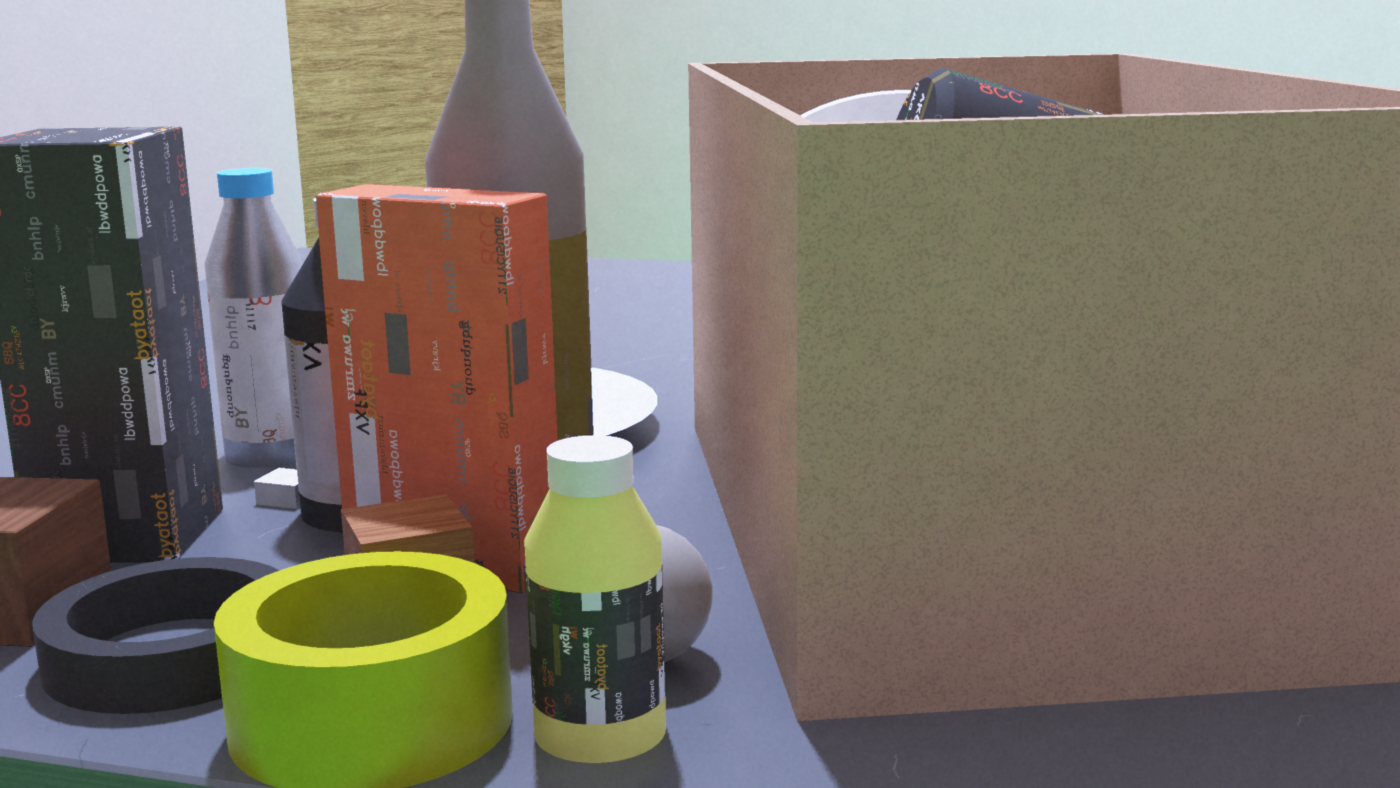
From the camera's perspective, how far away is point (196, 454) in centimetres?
75.9

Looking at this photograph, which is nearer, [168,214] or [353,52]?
[168,214]

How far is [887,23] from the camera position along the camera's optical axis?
4101 millimetres

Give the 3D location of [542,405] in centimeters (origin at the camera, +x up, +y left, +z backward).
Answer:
(-0.5, 7.1, -68.3)

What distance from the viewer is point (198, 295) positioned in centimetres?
76.5

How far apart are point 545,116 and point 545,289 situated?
0.289 feet

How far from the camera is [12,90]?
3.827 ft

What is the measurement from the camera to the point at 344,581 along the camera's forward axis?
0.590 metres

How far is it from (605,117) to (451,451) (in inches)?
168.84

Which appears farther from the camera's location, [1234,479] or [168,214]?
[168,214]

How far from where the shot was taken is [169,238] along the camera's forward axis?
72.6 cm

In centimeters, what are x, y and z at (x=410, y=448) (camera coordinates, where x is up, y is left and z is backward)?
(-2.5, 13.2, -69.0)

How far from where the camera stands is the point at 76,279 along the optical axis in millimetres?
692

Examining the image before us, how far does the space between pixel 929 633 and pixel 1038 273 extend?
139 millimetres

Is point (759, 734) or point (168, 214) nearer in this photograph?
point (759, 734)

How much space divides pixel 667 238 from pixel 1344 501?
14.060 feet

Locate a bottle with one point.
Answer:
(251,320)

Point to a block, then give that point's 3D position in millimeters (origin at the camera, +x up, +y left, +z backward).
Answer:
(278,489), at (-51, 223, -800)

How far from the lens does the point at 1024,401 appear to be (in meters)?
0.539
